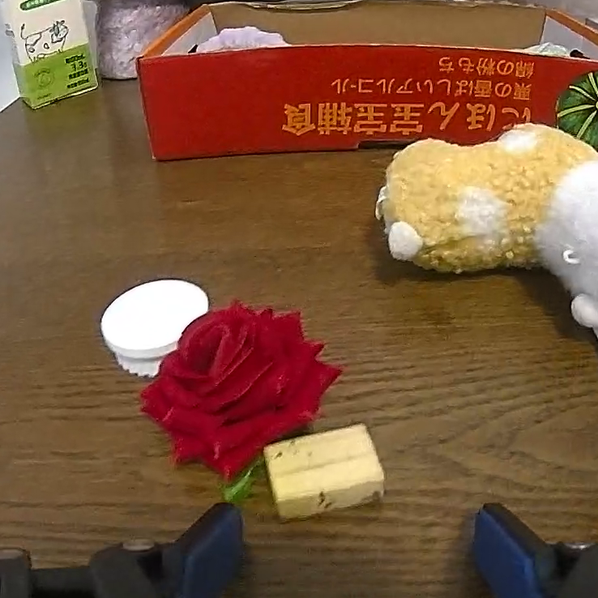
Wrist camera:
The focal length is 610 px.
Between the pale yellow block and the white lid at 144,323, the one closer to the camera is the pale yellow block.
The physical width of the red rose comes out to 2.0 inches.
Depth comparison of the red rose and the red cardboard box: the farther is the red cardboard box.
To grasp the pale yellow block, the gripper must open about 1.2 inches.
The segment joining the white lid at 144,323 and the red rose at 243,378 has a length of 2.5 inches.
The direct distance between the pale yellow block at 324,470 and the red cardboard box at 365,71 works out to 9.9 inches.
